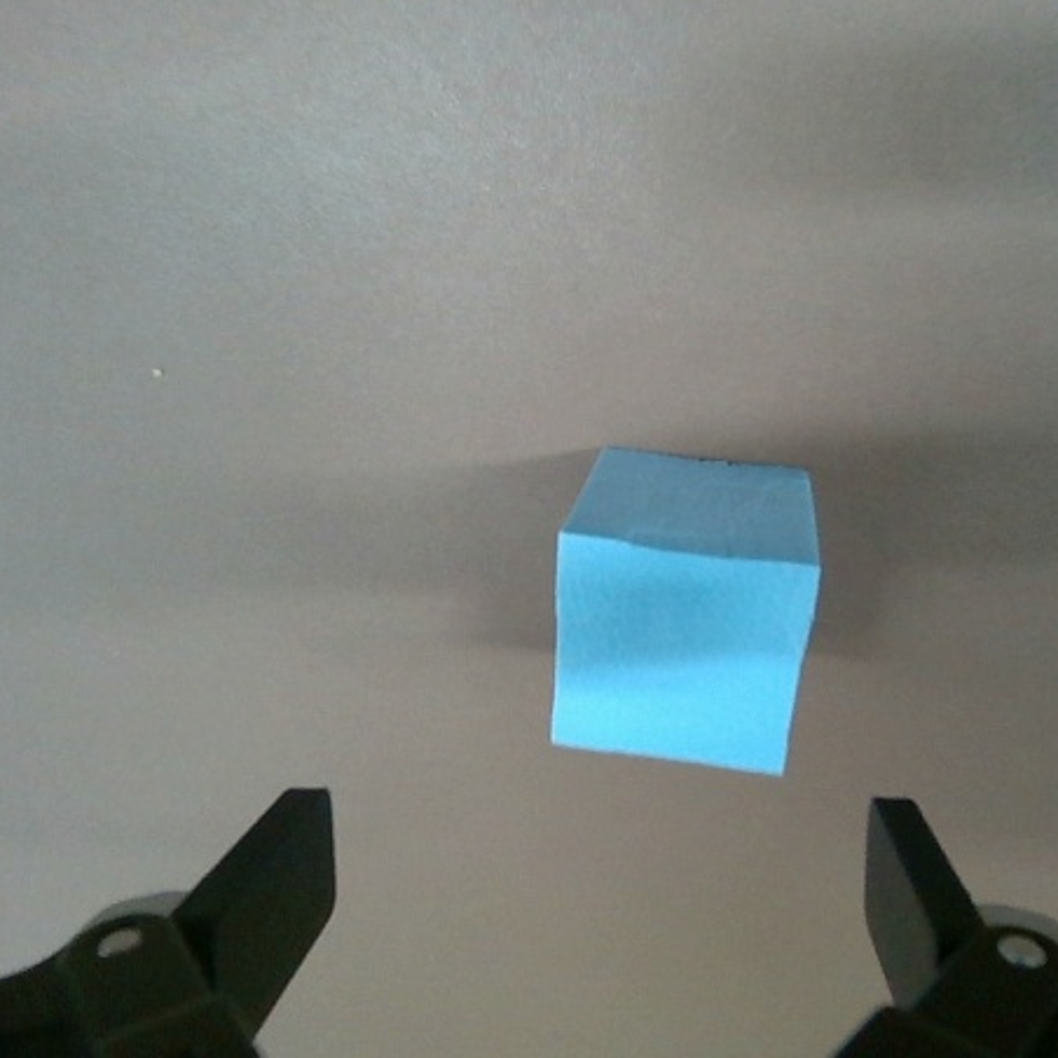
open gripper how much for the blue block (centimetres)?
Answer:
5.9 centimetres
